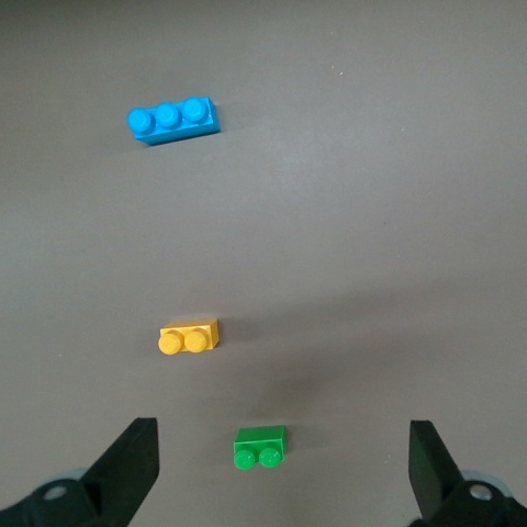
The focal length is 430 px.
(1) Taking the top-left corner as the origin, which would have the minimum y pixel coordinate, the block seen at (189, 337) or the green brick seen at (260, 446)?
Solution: the block
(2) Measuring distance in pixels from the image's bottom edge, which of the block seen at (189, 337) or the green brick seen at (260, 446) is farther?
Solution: the block
